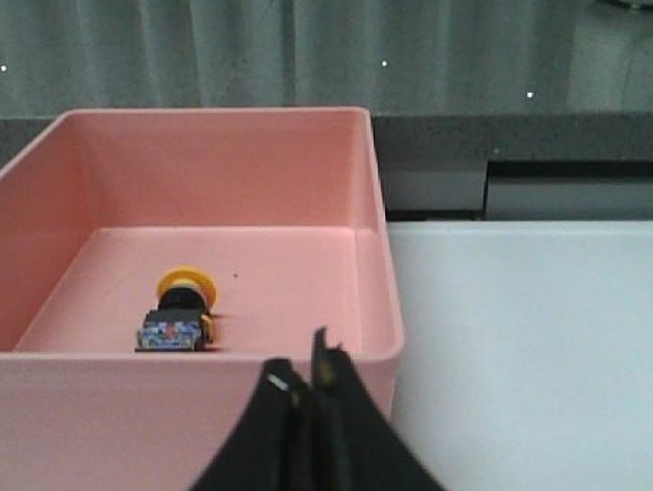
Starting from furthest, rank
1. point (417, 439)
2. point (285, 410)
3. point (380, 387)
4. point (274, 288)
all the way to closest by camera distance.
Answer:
point (274, 288) > point (417, 439) > point (380, 387) > point (285, 410)

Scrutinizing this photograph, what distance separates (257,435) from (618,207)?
58.7 centimetres

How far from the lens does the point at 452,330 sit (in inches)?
18.59

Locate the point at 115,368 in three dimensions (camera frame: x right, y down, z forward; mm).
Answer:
(-84, 49, 281)

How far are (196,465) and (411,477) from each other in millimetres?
247

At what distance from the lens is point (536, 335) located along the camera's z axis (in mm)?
468

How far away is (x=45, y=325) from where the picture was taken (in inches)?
18.48

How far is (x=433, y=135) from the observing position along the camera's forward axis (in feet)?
1.884

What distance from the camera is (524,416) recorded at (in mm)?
402

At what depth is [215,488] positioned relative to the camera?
7.8cm

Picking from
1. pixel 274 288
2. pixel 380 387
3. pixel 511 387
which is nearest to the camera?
pixel 380 387

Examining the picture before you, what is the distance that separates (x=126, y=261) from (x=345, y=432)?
1.574ft

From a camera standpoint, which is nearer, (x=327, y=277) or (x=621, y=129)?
(x=327, y=277)

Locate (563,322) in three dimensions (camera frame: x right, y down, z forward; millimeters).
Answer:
(156, 50, 481)

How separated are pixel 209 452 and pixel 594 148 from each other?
41.2cm

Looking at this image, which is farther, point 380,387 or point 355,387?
point 380,387

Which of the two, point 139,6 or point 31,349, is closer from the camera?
point 31,349

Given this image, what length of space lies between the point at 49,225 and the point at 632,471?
0.394 metres

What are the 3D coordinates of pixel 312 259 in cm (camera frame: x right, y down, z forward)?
(-1.1, 1.1, 54.5)

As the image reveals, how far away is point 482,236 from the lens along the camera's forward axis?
0.585m

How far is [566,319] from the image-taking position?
1.589 feet

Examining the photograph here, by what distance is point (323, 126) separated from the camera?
0.554 metres

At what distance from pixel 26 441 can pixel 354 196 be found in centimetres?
33.6
